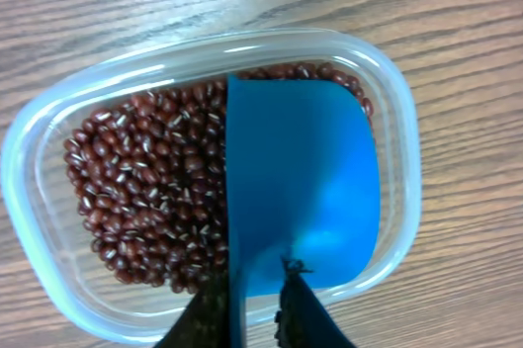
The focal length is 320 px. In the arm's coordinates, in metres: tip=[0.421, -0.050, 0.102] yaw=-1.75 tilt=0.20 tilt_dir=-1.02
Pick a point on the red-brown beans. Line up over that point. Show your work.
Red-brown beans: at (147, 191)
Spot straight below the gripper: (237, 174)
Gap right in the picture ~ -0.041 m
Gap up in the picture ~ 0.013 m, ignoring height (the point only appears below the landing spot because of the viewpoint)
Picture right, in the arm's axes = (cos(yaw), sin(yaw)) = (cos(-1.75), sin(-1.75)) = (-0.178, -0.984)
Picture up, in the arm's axes = (-sin(yaw), cos(yaw)) = (0.984, -0.178)
Move = gap right * picture right + gap up * picture up = -0.041 * (-0.178, -0.984) + 0.013 * (0.984, -0.178) = (0.020, 0.038) m
New position = tip + move = (0.421, -0.050) + (0.020, 0.038) = (0.441, -0.012) m
Distance to move = sqrt(0.020**2 + 0.038**2) = 0.043 m
Lined up before the move (within 0.02 m)? 0.043 >= 0.02, so no
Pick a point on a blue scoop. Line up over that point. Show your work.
Blue scoop: at (300, 180)
Spot straight below the gripper: (237, 174)
Gap right in the picture ~ 0.014 m
Gap up in the picture ~ 0.029 m
Picture right, in the arm's axes = (cos(yaw), sin(yaw)) = (cos(-1.75), sin(-1.75)) = (-0.178, -0.984)
Picture up, in the arm's axes = (-sin(yaw), cos(yaw)) = (0.984, -0.178)
Move = gap right * picture right + gap up * picture up = 0.014 * (-0.178, -0.984) + 0.029 * (0.984, -0.178) = (0.026, -0.019) m
New position = tip + move = (0.421, -0.050) + (0.026, -0.019) = (0.447, -0.069) m
Distance to move = sqrt(0.026**2 + (-0.019)**2) = 0.032 m
Lined up before the move (within 0.02 m)? 0.032 >= 0.02, so no
